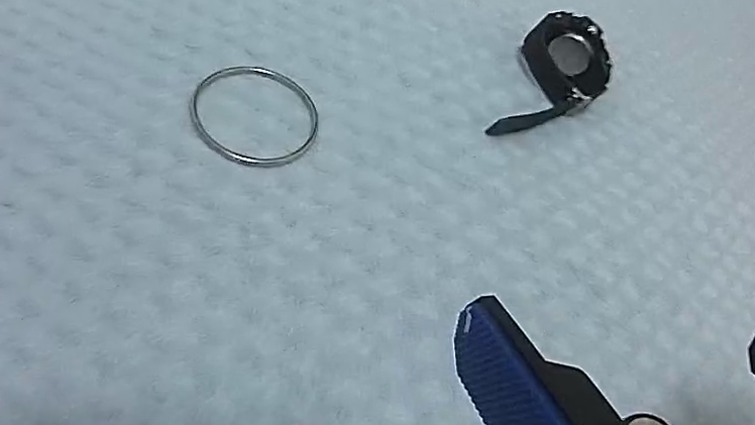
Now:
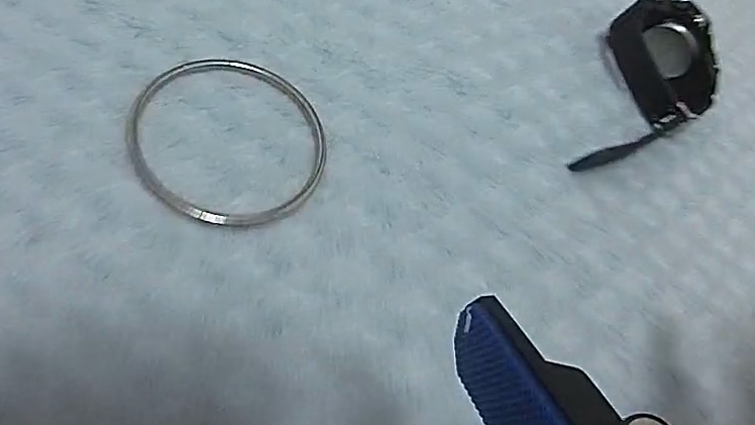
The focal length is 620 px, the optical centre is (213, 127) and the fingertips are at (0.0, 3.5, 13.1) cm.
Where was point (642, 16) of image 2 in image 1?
[545, 31]
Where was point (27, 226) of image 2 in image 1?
[131, 166]
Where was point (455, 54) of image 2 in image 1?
[405, 61]
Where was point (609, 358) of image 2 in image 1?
[526, 293]
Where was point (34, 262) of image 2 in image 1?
[138, 191]
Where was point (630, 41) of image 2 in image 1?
[537, 49]
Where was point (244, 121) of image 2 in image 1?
[266, 105]
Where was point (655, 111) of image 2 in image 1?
[559, 97]
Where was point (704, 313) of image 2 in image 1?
[594, 241]
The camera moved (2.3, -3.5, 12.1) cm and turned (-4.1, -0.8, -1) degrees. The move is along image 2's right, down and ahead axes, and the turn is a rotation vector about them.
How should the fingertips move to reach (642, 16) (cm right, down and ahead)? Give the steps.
Same point in image 1: (545, 31)
Lens distortion: too large to triangulate
Estimated depth ~ 24.8 cm
Right of the camera ~ 21.0 cm
Down from the camera ~ -5.5 cm
Offset = (right, down, depth) - fingertips = (21.0, -5.5, 24.8) - (0.0, 3.5, 13.1) = (21.0, -9.0, 11.7) cm
Between the fingers? no
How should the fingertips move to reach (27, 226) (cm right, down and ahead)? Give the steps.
Same point in image 1: (131, 166)
Lens distortion: small
With the camera's turn undone = (131, 166) rotated by (4.1, 0.8, 1) degrees = (140, 120)
Shift in x = 140 - 27 = 113 px
Pixels from centre = 140 - 213 = -73 px
Depth = (focal length * move right - pixels from centre * move ahead) / shift = (620 * 2.3 - (-73) * 12.1) / 113 = (1426 - (-883.3)) / 113 = 2309.3 / 113 = 20.4 cm
Right of the camera ~ -6.4 cm
Down from the camera ~ 3.4 cm
Offset = (right, down, depth) - fingertips = (-6.4, 3.4, 20.4) - (0.0, 3.5, 13.1) = (-6.4, -0.1, 7.3) cm
Between the fingers? no
